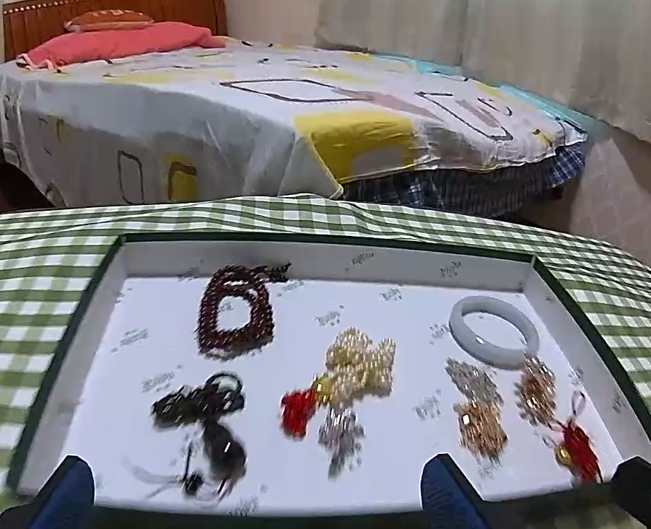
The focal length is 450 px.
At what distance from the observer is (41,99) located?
3.461 feet

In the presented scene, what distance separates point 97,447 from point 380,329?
0.186 meters

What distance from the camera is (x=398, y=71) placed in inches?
56.88

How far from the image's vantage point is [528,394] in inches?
9.64

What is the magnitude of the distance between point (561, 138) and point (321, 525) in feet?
4.962

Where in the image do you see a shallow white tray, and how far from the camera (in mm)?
[331, 256], 325 mm

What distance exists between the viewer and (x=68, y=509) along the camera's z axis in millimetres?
76

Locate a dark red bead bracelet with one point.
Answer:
[235, 310]

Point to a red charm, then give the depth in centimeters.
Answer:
(298, 412), 21.2 centimeters

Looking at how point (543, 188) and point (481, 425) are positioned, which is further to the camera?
point (543, 188)

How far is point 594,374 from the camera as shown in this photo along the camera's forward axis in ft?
0.847

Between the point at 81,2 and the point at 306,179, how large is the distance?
2226 millimetres

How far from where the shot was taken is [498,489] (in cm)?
19.1

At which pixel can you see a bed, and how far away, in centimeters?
(259, 108), 54.8 centimeters

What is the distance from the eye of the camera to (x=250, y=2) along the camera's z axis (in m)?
2.350

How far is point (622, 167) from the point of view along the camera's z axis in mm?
1390

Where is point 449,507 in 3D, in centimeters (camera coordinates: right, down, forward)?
(3.1, 5.4, 9.0)

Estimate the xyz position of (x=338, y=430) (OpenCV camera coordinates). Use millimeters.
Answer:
(8, 82, 213)

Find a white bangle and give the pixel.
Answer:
[495, 325]

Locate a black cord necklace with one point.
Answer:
(205, 418)

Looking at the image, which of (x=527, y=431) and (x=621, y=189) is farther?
(x=621, y=189)

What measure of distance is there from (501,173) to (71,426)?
3.188 feet

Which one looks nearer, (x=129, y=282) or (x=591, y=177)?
(x=129, y=282)
